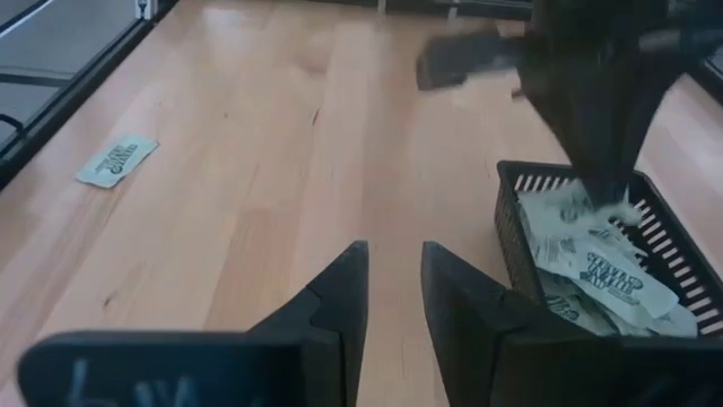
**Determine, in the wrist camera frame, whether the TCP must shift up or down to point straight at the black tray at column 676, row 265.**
down

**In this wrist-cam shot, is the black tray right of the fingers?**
yes

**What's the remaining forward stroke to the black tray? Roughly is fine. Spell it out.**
one hundred six millimetres

